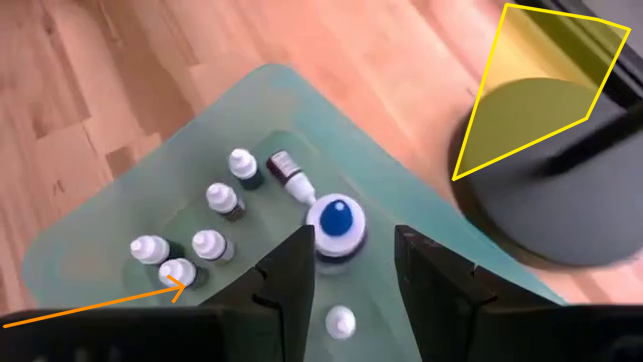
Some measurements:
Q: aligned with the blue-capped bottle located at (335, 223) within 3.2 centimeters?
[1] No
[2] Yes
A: [2]
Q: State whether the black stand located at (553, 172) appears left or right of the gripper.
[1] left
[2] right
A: [2]
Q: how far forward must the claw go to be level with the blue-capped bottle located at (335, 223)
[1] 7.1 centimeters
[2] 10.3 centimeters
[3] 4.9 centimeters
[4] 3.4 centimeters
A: [4]
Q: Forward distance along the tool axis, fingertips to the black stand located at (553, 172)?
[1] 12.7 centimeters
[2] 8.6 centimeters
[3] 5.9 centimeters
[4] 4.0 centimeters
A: [1]
